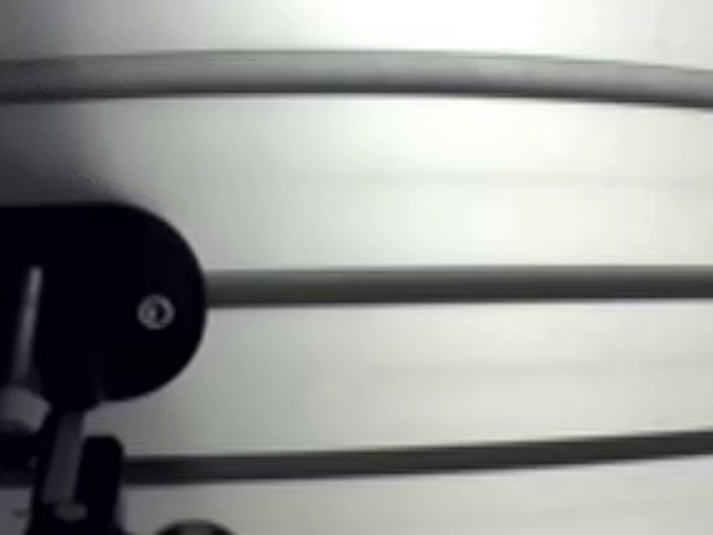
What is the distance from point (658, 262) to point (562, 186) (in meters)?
0.04

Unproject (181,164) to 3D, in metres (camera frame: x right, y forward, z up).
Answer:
(-0.037, 0.197, 0.022)

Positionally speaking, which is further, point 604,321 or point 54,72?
point 604,321

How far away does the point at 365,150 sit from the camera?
0.668ft

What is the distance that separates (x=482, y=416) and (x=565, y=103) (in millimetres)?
82

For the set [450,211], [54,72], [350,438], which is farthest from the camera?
[350,438]

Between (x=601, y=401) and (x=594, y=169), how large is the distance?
64mm

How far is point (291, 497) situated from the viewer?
0.781ft

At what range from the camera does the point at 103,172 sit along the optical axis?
7.66 inches

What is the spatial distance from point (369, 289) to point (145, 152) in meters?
0.06

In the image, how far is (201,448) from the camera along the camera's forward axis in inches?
8.93

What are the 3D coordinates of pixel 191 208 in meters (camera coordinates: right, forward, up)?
(-0.036, 0.202, 0.013)

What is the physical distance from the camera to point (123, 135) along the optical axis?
19.2 centimetres

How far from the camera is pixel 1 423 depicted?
156 mm

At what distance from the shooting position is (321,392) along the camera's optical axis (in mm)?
226

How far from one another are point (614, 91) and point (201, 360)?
117 mm

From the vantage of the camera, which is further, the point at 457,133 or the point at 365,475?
the point at 365,475

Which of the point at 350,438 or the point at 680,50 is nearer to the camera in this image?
the point at 680,50

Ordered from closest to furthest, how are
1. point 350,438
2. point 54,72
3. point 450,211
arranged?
point 54,72 → point 450,211 → point 350,438

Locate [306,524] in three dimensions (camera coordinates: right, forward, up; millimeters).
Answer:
(-12, 242, -68)

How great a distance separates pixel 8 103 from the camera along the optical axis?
0.609 ft

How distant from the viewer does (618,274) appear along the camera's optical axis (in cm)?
23.3

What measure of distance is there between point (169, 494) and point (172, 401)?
28 mm
